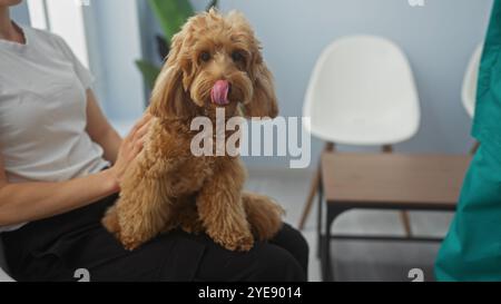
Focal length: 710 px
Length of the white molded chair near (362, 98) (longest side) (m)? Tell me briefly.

Somewhere around 0.66 m.

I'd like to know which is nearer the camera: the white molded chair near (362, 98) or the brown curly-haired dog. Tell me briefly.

Going with the brown curly-haired dog.

